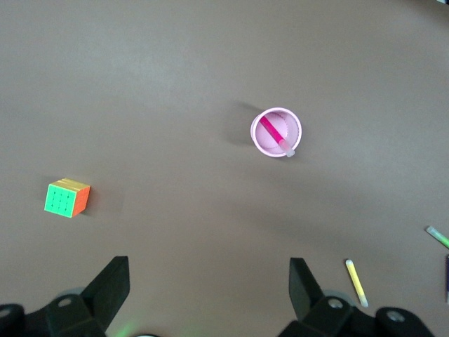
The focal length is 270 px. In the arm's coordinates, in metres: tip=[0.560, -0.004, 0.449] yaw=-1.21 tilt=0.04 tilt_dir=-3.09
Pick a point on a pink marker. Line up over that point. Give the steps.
Pink marker: at (269, 126)
Going straight down, the gripper lands at: (224, 174)
Offset right in the picture ≈ 0.093 m
Offset up in the picture ≈ 0.103 m
Picture right, in the arm's axes = (cos(yaw), sin(yaw)) = (cos(-1.21), sin(-1.21)) = (0.353, -0.936)
Picture up, in the arm's axes = (-sin(yaw), cos(yaw)) = (0.936, 0.353)
Move = offset right × picture right + offset up × picture up = 0.093 × (0.353, -0.936) + 0.103 × (0.936, 0.353) = (0.129, -0.051) m
Target = tip + move = (0.560, -0.004) + (0.129, -0.051) = (0.689, -0.055) m
Length of the move = √(0.129² + (-0.051)²) = 0.139 m
Already lined up (within 0.02 m)? 0.139 ≥ 0.02, so no
